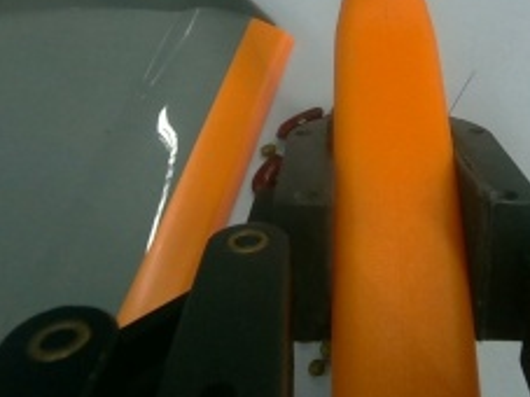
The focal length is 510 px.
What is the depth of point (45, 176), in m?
0.153
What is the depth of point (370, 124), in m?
0.095
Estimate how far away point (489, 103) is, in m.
0.181
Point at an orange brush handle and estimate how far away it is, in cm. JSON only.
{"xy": [405, 335], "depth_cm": 7.4}
